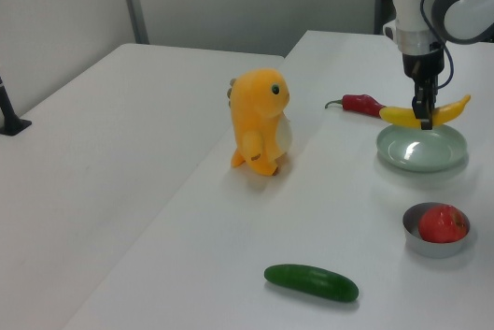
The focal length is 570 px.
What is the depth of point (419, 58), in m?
1.062
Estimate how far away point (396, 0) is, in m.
0.982
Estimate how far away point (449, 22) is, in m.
0.879
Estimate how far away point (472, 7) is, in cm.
85.5
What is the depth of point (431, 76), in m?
1.059
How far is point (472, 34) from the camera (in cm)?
88.1
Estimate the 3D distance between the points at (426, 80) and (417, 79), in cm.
1.5
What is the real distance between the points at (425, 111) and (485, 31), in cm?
23.3
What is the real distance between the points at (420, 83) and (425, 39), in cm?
9.4
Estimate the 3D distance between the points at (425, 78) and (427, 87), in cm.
1.9
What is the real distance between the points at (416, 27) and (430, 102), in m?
0.171
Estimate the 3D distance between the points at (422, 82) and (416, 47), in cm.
7.9
